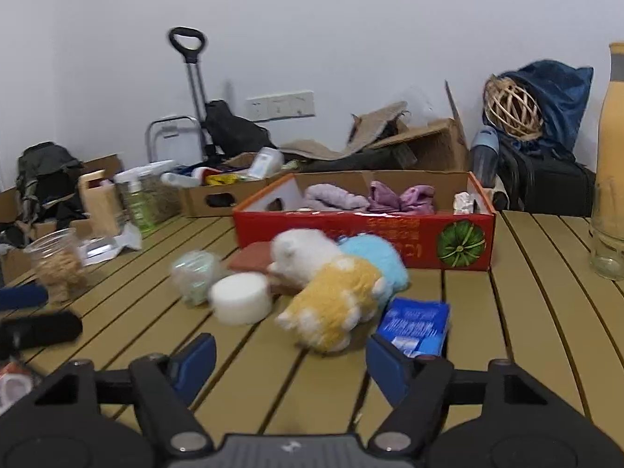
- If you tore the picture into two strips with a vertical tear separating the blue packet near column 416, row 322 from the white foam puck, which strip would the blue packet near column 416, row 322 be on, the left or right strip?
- right
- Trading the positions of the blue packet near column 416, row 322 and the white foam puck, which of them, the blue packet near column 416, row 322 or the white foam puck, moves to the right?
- the white foam puck
